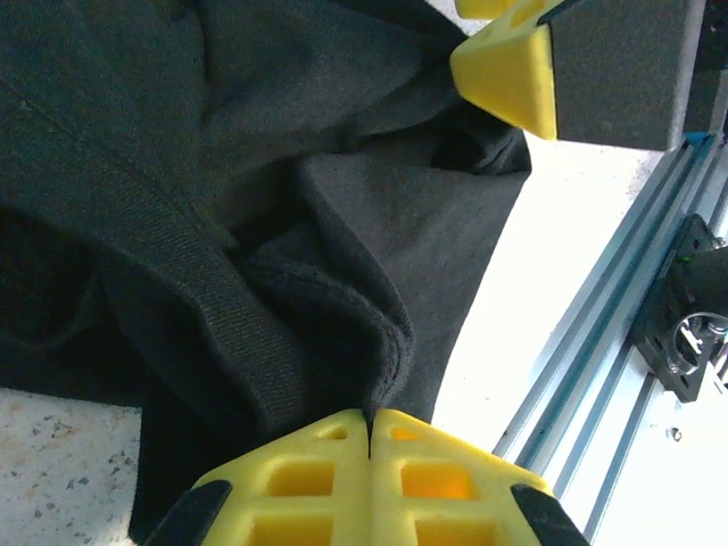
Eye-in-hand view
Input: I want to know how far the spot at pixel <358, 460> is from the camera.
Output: From the viewpoint of this photo, the spot at pixel <358, 460> is 7 centimetres away.
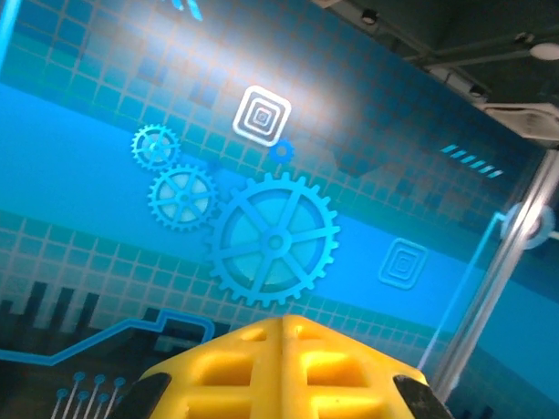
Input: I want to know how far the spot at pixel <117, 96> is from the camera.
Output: From the viewpoint of this photo, the spot at pixel <117, 96> is 56 centimetres away.
